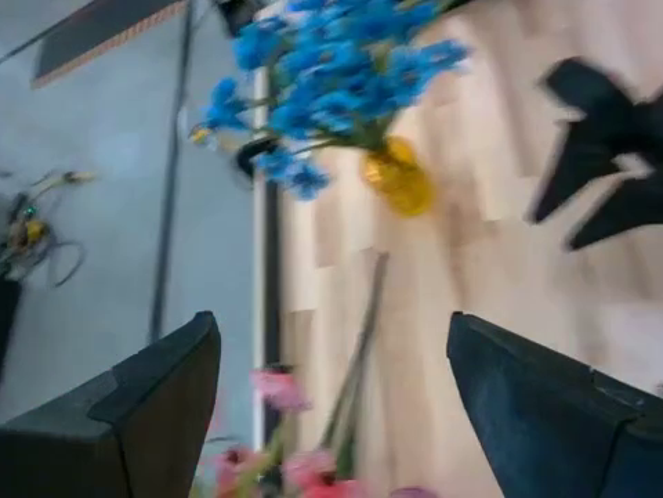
<question>Distance from the spot at <166, 112> to the spot at <453, 435> in inches? Reply in plain English.</question>
<answer>Straight-line distance, the spot at <453, 435> to the spot at <166, 112>: 87.2 inches.</answer>
<question>depth from camera for the spot at <160, 111>
[inches] Use a full sentence.</question>
<answer>In this image, the depth of the spot at <160, 111> is roughly 89.2 inches.</answer>
<question>Which is closest to the camera between the spot at <221, 321> and the spot at <166, 112>? Use a full sentence.</question>
<answer>Between the spot at <221, 321> and the spot at <166, 112>, the one more in the foreground is the spot at <221, 321>.</answer>
<question>What's the camera depth reading for the spot at <453, 435> in inches? Use a full sentence.</question>
<answer>In camera coordinates, the spot at <453, 435> has a depth of 18.6 inches.</answer>
